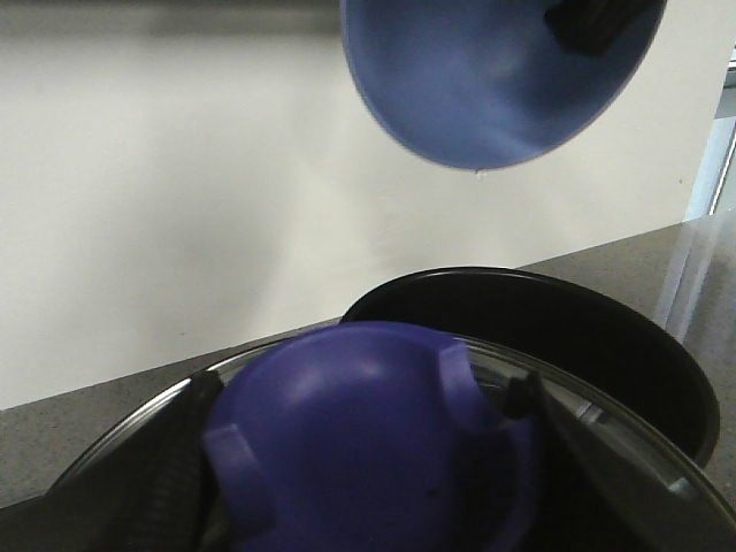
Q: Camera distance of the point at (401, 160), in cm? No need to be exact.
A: 51 centimetres
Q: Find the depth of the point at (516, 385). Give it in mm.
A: 106 millimetres
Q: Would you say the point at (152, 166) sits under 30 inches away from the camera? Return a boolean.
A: true
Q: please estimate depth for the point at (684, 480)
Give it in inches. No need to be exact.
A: 6 inches
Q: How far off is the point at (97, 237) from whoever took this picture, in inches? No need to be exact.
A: 16 inches
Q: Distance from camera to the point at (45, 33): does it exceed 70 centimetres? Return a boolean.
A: false
